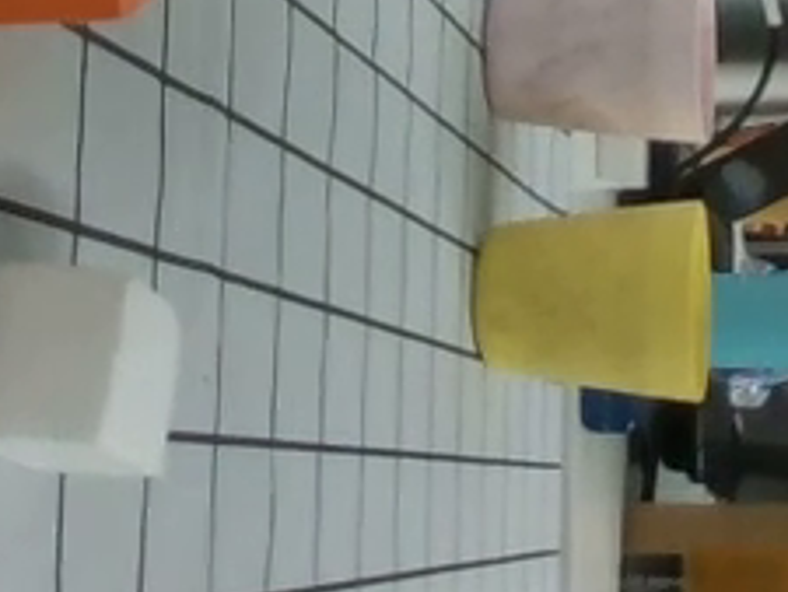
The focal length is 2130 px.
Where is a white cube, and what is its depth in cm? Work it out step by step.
Position in the image: (71, 345)
Edge pixels: (67, 472), (84, 266)
Size in the image = sqrt((84 - 67)**2 + (472 - 266)**2) = 207 px
Real size ~ 3.7 cm
Distance from the camera = focal length * real size / size in the image = 2130 * 3.7 / 207 = 38.1 cm
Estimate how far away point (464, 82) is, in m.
0.809
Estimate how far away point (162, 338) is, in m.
0.401
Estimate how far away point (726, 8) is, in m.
1.545
